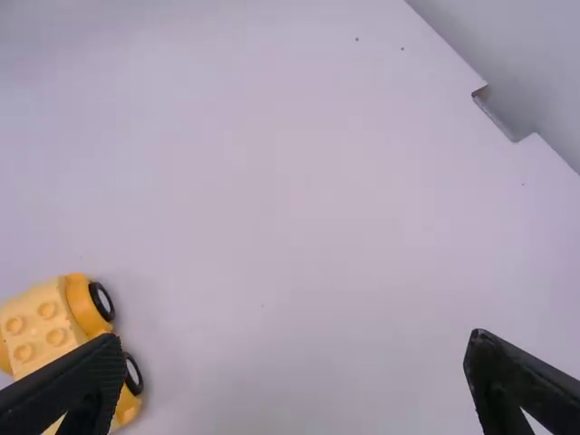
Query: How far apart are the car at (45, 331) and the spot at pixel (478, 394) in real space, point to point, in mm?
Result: roughly 209 mm
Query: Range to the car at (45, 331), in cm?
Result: roughly 19.2 cm
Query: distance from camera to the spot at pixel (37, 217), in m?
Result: roughly 0.251 m
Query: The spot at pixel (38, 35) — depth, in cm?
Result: roughly 31.5 cm
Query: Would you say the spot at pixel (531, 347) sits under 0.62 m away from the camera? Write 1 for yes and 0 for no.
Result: 1
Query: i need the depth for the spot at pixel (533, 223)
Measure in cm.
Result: roughly 29.8 cm
